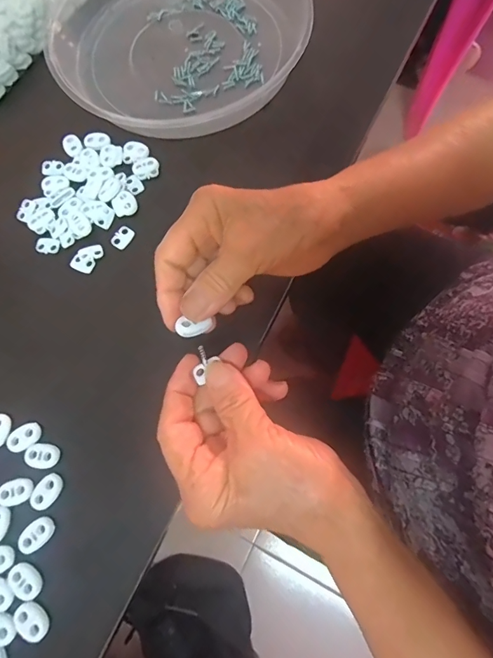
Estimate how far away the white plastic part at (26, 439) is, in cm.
27.7
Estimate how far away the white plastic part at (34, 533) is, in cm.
25.5
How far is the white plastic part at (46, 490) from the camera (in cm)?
26.6
